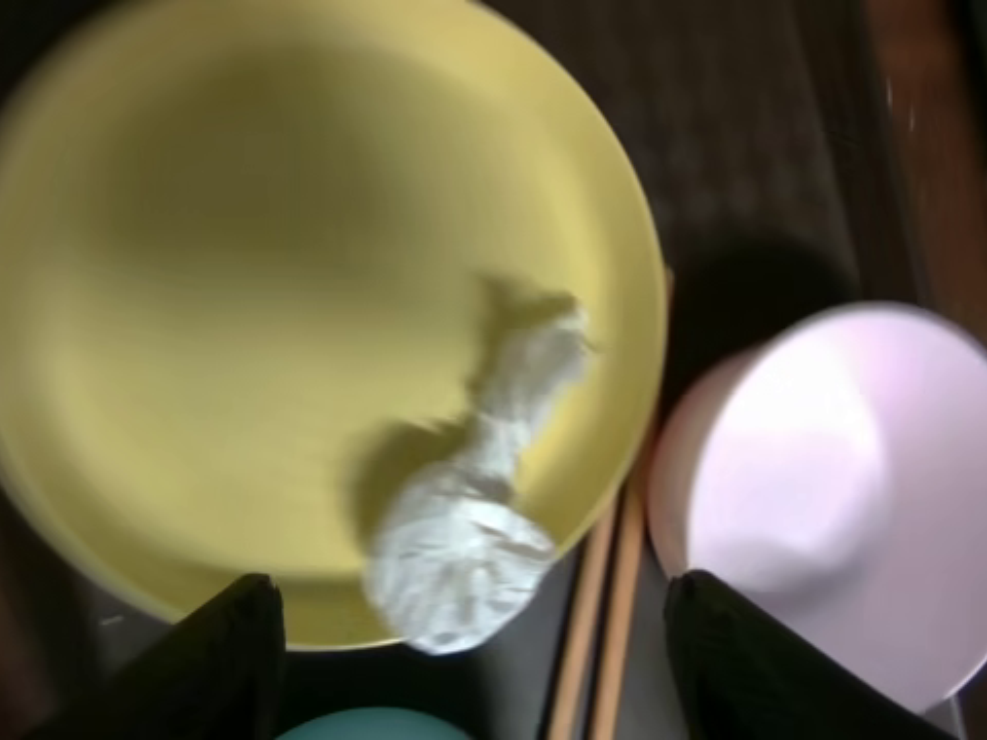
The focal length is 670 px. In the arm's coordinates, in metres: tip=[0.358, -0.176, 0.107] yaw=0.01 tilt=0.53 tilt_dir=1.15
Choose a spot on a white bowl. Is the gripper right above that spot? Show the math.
White bowl: at (856, 494)
Where the gripper would land: (385, 498)
Gap right in the image ≈ 0.170 m
Gap up in the image ≈ -0.007 m
Image right, in the arm's axes = (cos(yaw), sin(yaw)) = (cos(0.01), sin(0.01)) = (1.000, 0.010)
Image up, in the arm's axes = (-sin(yaw), cos(yaw)) = (-0.010, 1.000)
Move = gap right × image right + gap up × image up = 0.170 × (1.000, 0.010) + (-0.007) × (-0.010, 1.000) = (0.170, -0.005) m
New position = tip + move = (0.358, -0.176) + (0.170, -0.005) = (0.528, -0.181) m
Length of the move = √(0.170² + (-0.005)²) = 0.170 m
Lined up (within 0.02 m)? 0.170 ≥ 0.02, so no
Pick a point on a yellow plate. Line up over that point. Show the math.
Yellow plate: at (218, 268)
Where the gripper would land: (385, 498)
Gap right in the image ≈ -0.046 m
Gap up in the image ≈ 0.064 m
Image right, in the arm's axes = (cos(yaw), sin(yaw)) = (cos(0.01), sin(0.01)) = (1.000, 0.010)
Image up, in the arm's axes = (-sin(yaw), cos(yaw)) = (-0.010, 1.000)
Move = gap right × image right + gap up × image up = -0.046 × (1.000, 0.010) + 0.064 × (-0.010, 1.000) = (-0.047, 0.064) m
New position = tip + move = (0.358, -0.176) + (-0.047, 0.064) = (0.311, -0.112) m
Length of the move = √((-0.047)² + 0.064²) = 0.079 m
Already lined up (within 0.02 m)? 0.079 ≥ 0.02, so no
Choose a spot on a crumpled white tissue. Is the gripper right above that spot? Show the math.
Crumpled white tissue: at (465, 523)
Where the gripper would land: (385, 498)
Gap right in the image ≈ 0.020 m
Gap up in the image ≈ -0.005 m
Image right, in the arm's axes = (cos(yaw), sin(yaw)) = (cos(0.01), sin(0.01)) = (1.000, 0.010)
Image up, in the arm's axes = (-sin(yaw), cos(yaw)) = (-0.010, 1.000)
Move = gap right × image right + gap up × image up = 0.020 × (1.000, 0.010) + (-0.005) × (-0.010, 1.000) = (0.020, -0.005) m
New position = tip + move = (0.358, -0.176) + (0.020, -0.005) = (0.378, -0.181) m
Length of the move = √(0.020² + (-0.005)²) = 0.021 m
Lined up (within 0.02 m)? 0.021 ≥ 0.02, so no
